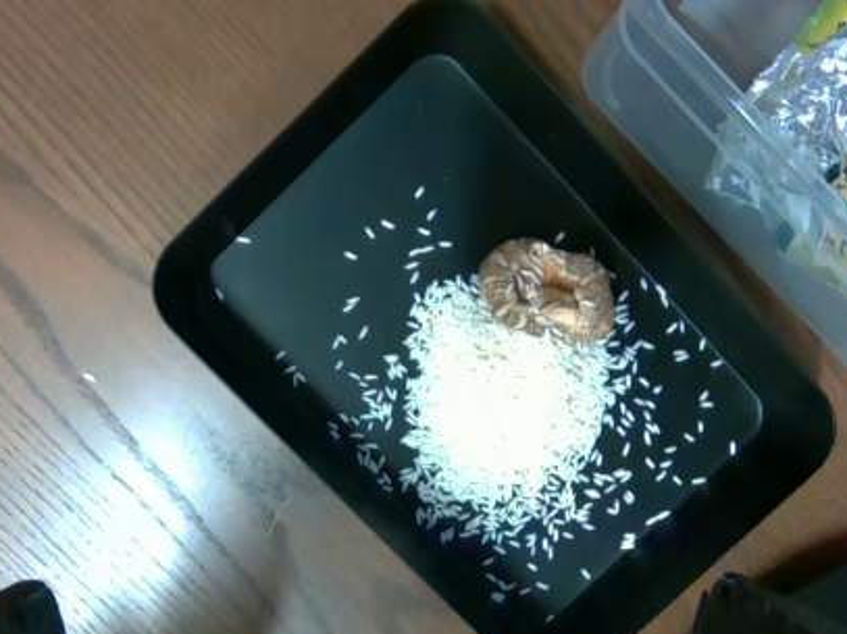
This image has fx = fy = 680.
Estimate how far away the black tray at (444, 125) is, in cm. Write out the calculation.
Physical size: about 27.9 cm
Edge pixels: (287, 129), (712, 560)
Apparent size = sqrt((712 - 287)^2 + (560 - 129)^2) = 605 px
Distance from the camera = focal length * physical size / apparent size = 680 * 27.9 / 605 = 31.4 cm
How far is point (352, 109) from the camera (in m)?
0.310
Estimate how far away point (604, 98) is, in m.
0.312
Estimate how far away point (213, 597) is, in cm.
34.5
